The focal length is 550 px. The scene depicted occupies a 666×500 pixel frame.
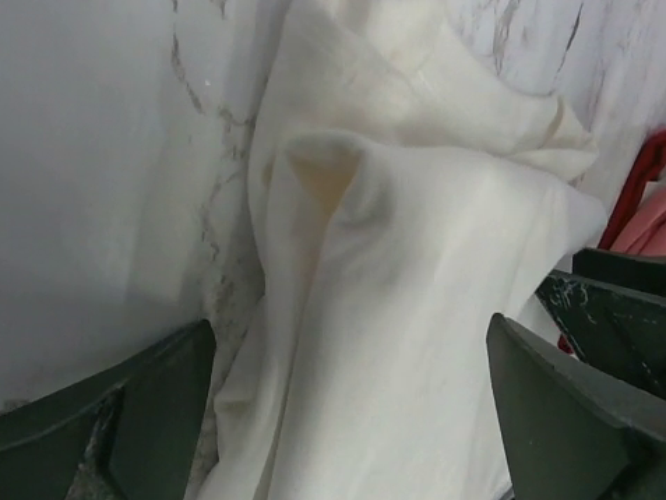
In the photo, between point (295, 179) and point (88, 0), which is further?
point (295, 179)

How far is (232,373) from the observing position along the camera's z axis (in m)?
0.163

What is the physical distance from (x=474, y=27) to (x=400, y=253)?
9.9cm

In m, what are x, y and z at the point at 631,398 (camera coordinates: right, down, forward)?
(0.050, 0.025, 0.088)

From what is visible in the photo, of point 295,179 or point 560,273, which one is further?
point 560,273

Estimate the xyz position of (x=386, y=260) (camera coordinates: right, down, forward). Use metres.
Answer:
(0.015, 0.003, 0.149)

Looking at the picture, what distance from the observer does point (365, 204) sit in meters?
0.142

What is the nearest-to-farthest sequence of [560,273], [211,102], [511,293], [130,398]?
[130,398] < [211,102] < [511,293] < [560,273]

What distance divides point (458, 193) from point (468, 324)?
0.058 meters

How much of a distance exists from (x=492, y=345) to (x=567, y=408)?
49mm

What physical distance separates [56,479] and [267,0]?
106mm

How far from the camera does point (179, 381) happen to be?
12.1cm

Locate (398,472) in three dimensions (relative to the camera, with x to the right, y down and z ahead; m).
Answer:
(0.023, 0.079, 0.191)

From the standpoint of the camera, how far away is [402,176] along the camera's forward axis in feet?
0.478

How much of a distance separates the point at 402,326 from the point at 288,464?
50 millimetres

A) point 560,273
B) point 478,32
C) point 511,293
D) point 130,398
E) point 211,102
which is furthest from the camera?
point 560,273

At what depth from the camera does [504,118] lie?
234mm

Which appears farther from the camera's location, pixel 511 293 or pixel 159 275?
pixel 511 293

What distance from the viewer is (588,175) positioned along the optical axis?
380mm

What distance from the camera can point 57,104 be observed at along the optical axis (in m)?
0.102

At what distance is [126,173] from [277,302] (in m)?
0.049

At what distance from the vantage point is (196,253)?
141mm

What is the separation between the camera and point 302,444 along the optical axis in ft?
0.477
